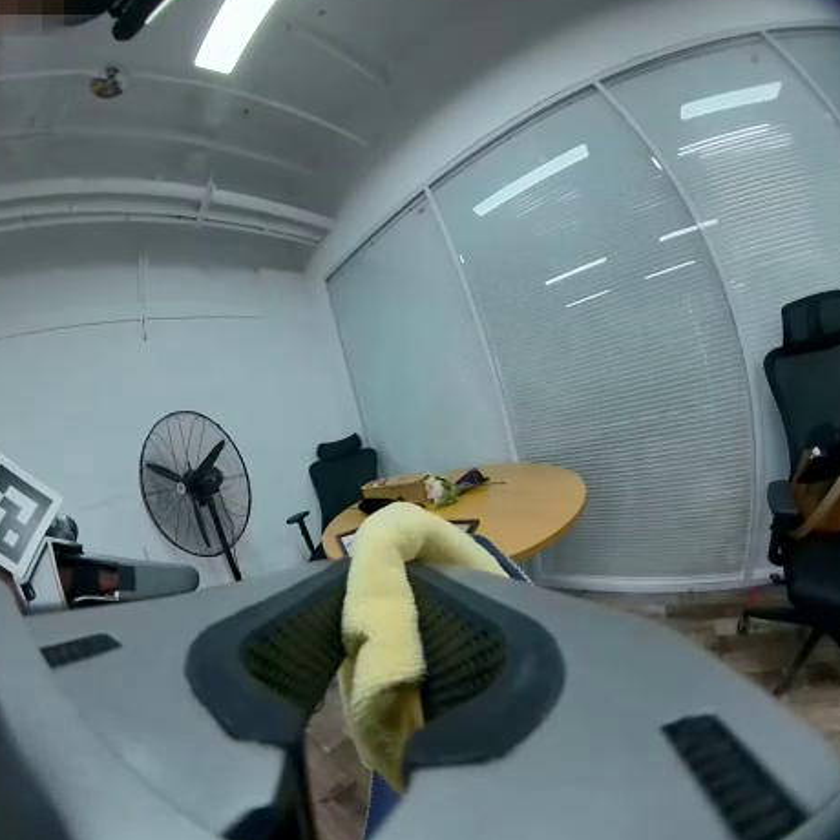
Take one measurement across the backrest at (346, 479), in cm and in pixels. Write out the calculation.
Physical size ≈ 45.2 cm
Edges: (314, 487), (376, 472)
Apparent size = √((376 - 314)² + (487 - 472)²) = 64 px
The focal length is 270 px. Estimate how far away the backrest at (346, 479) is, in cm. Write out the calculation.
Depth = focal length × physical size / apparent size = 270 × 45.2 / 64 = 190.7 cm
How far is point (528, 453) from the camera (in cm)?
122.1
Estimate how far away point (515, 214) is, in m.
1.023
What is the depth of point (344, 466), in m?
1.904
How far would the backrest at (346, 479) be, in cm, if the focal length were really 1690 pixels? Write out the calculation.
Depth = focal length × physical size / apparent size = 1690 × 45.2 / 64 = 1193.6 cm
